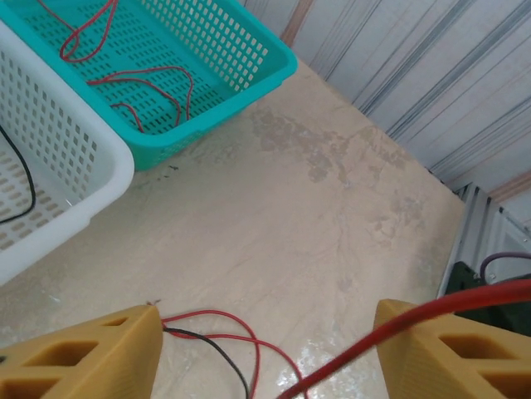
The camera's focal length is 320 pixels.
<question>Suppose another picture is butted against this photo's left edge. Is the white basket at x=80, y=164 nearer that shared border than the opposite edge?</question>
<answer>yes</answer>
<question>Suppose a toy car drives from the white basket at x=80, y=164 straight to the photo's right side. Does it have to cross the middle of the photo?</question>
<answer>yes</answer>
